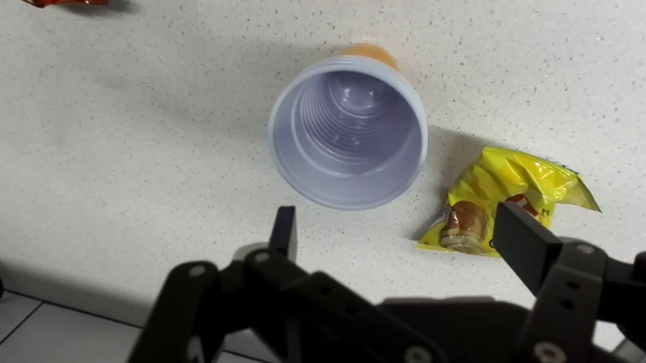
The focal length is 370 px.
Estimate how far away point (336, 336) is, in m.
0.079
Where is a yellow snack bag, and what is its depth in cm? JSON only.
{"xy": [510, 175], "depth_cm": 27.7}
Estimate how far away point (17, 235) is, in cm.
52.9
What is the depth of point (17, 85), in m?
0.393
